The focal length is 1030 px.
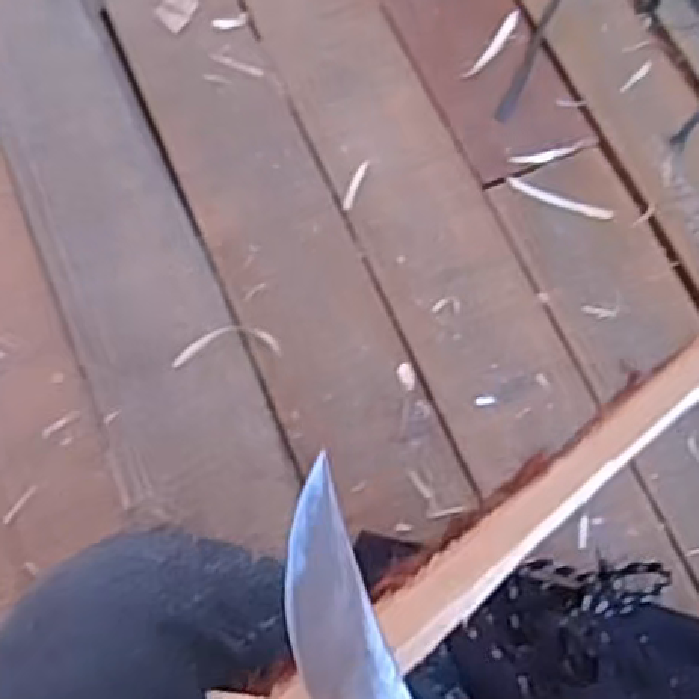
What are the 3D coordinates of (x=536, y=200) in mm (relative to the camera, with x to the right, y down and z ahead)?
(120, -96, 651)

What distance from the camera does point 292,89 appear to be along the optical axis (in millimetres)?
688

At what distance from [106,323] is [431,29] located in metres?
0.295

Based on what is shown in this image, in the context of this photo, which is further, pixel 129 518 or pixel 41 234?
pixel 41 234

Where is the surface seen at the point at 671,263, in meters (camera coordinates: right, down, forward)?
(0.201, -0.054, 0.633)

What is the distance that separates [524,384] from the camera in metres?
0.611

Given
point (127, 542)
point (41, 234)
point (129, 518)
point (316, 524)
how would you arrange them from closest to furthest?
point (316, 524) → point (127, 542) → point (129, 518) → point (41, 234)

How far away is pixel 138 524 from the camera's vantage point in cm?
58.6

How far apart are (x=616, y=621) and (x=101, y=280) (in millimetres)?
357

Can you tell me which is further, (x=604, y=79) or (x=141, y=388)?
(x=604, y=79)

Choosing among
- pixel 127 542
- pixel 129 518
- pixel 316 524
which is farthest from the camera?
pixel 129 518

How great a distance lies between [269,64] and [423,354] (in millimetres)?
232

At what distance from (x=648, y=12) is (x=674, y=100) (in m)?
0.071

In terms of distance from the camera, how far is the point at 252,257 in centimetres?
64.7

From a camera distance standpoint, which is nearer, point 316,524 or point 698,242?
point 316,524

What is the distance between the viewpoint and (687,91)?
2.196 ft

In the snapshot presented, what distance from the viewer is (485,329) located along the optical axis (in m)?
0.624

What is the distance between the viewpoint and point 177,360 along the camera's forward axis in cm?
61.5

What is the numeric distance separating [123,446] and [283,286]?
0.135 meters

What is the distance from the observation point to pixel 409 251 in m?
0.643

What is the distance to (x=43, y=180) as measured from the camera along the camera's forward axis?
0.665 meters

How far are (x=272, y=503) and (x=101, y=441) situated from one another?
0.351 feet

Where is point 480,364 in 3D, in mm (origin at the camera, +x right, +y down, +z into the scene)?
(79, 8, 616)
